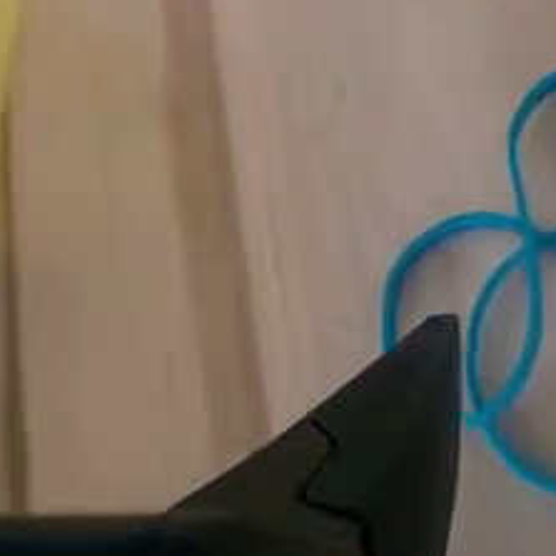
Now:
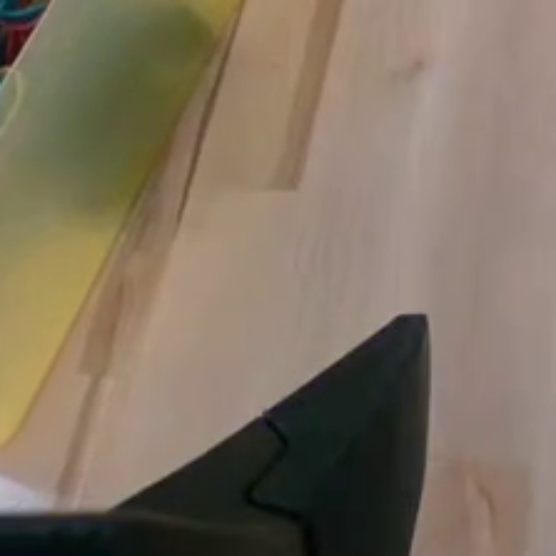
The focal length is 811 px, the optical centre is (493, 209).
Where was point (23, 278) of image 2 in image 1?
out of view
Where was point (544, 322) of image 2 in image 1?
out of view
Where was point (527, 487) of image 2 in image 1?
out of view
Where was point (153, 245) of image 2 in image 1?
out of view
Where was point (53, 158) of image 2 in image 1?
out of view
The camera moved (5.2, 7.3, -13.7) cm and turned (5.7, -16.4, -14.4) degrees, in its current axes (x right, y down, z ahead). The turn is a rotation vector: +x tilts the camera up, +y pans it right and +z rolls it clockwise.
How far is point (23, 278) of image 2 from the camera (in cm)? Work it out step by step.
In image 1: out of view, so can't triangulate
Estimated depth ~ 24.1 cm
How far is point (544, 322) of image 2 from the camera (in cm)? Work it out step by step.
In image 1: out of view, so can't triangulate
Estimated depth ~ 22.0 cm
